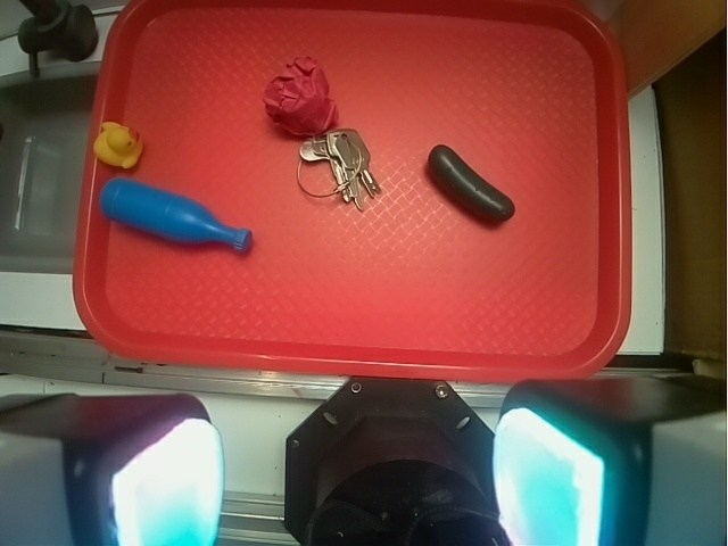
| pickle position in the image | (470, 181) |
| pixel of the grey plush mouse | Grey plush mouse not found. |
